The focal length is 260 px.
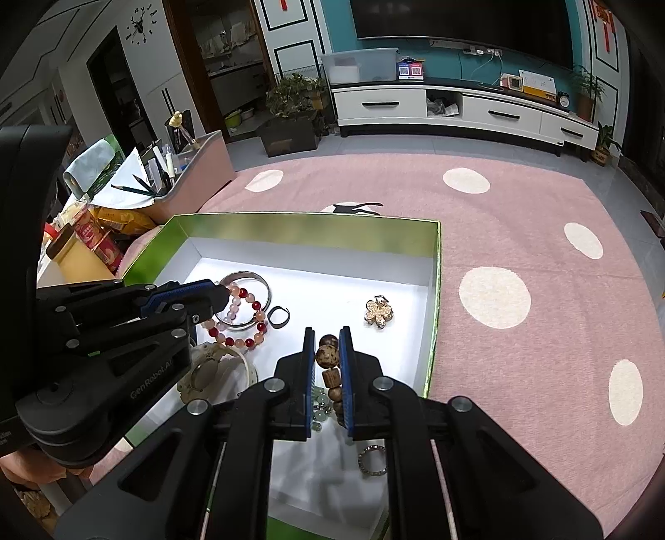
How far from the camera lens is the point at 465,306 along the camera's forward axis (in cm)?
19.6

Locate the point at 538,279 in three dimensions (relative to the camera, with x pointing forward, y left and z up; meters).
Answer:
(0.191, -0.209, -0.010)

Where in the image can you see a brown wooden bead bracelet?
(328, 357)

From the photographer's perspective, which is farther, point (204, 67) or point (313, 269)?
point (204, 67)

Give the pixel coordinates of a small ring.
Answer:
(279, 316)

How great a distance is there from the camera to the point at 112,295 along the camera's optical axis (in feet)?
0.351

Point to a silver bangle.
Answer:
[256, 277]

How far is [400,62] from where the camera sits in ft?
3.943

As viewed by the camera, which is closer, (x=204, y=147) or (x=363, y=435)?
(x=363, y=435)

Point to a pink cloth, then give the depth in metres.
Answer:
[520, 233], 0.234 metres

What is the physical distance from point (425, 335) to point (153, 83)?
3172 mm

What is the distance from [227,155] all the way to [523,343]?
0.524 meters

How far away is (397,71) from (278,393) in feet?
5.915

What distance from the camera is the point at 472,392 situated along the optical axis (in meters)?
0.148

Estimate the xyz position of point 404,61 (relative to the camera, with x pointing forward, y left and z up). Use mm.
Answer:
(1198, -488, 1351)

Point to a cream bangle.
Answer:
[216, 366]

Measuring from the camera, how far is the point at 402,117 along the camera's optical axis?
4.607 ft

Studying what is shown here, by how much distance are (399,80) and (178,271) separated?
1.680 m

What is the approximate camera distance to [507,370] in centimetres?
15.0

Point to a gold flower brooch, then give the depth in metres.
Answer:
(379, 314), 0.193 metres

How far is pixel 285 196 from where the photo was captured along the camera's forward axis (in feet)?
1.200

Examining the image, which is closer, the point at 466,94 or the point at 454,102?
the point at 466,94

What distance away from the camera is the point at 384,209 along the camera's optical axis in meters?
0.301
